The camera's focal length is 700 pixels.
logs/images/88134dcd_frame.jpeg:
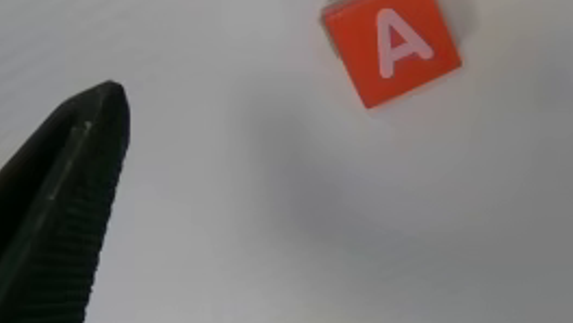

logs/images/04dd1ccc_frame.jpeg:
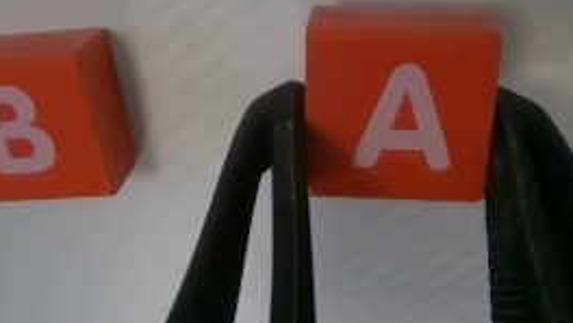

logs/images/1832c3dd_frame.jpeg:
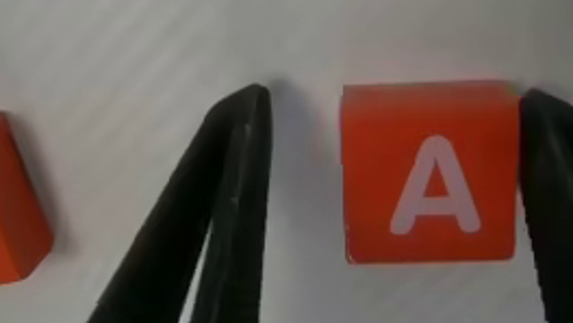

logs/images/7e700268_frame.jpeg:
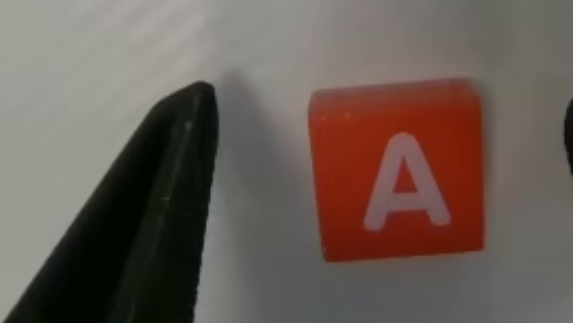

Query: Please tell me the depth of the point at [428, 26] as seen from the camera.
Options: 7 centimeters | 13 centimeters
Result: 13 centimeters
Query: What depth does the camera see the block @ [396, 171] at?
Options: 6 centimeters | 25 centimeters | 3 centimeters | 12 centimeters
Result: 12 centimeters
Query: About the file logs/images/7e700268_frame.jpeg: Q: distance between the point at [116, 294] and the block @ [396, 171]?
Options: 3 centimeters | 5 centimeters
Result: 5 centimeters
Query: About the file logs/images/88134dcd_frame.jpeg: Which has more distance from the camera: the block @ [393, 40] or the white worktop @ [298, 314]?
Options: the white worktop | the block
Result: the white worktop
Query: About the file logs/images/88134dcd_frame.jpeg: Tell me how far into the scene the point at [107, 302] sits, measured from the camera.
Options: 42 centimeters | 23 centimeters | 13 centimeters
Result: 23 centimeters
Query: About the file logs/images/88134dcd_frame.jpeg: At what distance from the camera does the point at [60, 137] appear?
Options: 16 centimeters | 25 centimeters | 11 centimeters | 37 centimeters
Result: 11 centimeters
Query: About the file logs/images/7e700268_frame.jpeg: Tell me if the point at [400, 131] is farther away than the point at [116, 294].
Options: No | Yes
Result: Yes
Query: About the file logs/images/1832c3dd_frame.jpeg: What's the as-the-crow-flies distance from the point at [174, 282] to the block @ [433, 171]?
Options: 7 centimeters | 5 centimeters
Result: 5 centimeters
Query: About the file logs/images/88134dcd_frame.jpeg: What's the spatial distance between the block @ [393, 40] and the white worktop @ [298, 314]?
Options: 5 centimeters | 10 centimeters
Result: 10 centimeters
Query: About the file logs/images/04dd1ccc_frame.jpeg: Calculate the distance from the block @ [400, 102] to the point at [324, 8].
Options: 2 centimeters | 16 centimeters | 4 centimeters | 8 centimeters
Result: 2 centimeters
